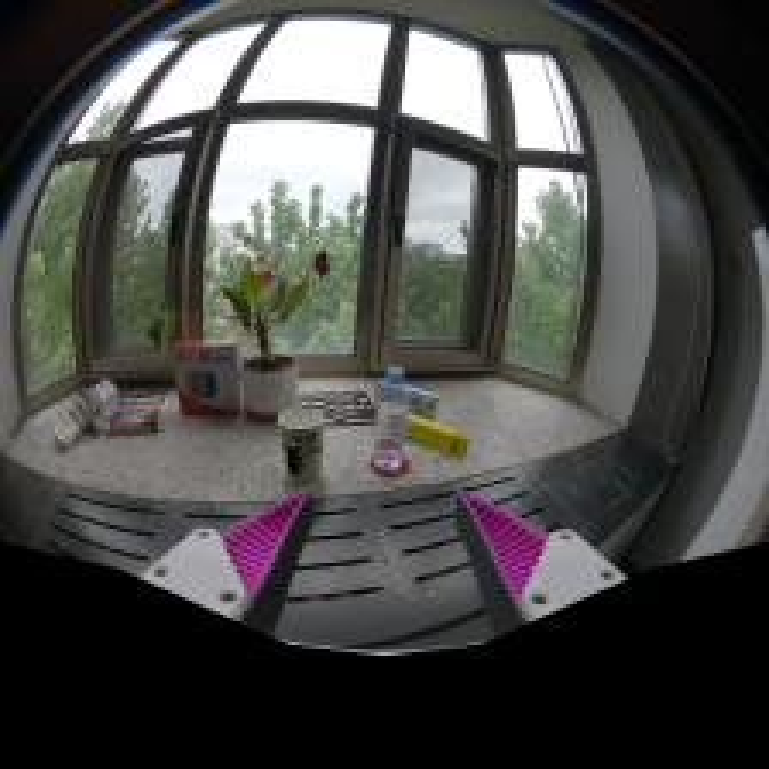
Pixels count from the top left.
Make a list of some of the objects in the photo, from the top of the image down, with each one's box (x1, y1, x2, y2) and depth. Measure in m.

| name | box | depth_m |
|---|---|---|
| potted plant | [220, 251, 330, 422] | 0.806 |
| red and white box | [175, 340, 240, 415] | 0.749 |
| clear plastic bottle | [371, 367, 409, 474] | 0.588 |
| blue box | [378, 378, 439, 419] | 0.854 |
| small book | [106, 395, 168, 436] | 0.673 |
| white mug | [278, 409, 323, 484] | 0.515 |
| yellow box | [405, 412, 467, 457] | 0.754 |
| black metal rack | [0, 433, 669, 649] | 0.387 |

